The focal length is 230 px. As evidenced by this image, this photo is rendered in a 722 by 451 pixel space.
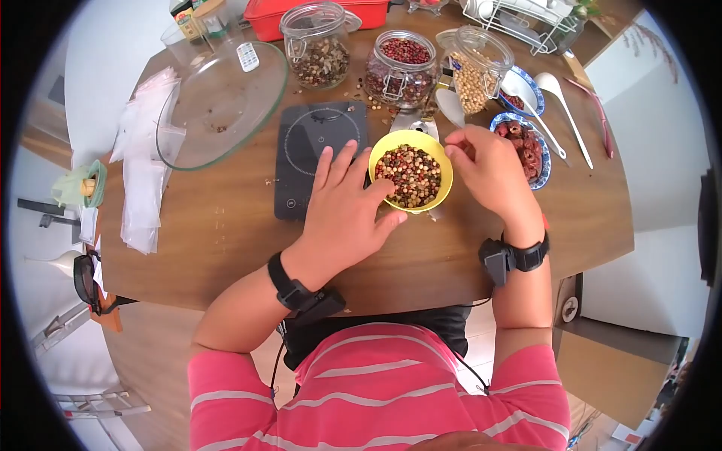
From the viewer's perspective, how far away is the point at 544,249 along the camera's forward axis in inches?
8.66

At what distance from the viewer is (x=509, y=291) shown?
0.271 metres

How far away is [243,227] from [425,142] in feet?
1.039

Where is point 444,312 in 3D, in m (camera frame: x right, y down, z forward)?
(0.164, 0.172, 0.419)

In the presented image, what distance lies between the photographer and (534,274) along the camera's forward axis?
0.238 metres

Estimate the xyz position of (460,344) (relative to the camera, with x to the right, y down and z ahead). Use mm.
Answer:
(219, 265, 436)

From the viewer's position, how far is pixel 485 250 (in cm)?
25.1

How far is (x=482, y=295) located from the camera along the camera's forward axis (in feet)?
1.254

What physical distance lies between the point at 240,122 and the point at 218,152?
0.070 m

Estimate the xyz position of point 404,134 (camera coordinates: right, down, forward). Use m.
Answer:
(0.065, -0.142, 0.332)

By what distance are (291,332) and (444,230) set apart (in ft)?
1.315

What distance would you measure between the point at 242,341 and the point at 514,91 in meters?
0.629

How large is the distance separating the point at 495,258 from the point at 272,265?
0.265 meters

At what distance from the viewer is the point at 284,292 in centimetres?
23.7

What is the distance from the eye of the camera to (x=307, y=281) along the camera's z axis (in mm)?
245

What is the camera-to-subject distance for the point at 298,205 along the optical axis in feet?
1.069

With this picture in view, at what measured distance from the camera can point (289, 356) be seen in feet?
1.537

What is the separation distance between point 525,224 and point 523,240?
0.019 m
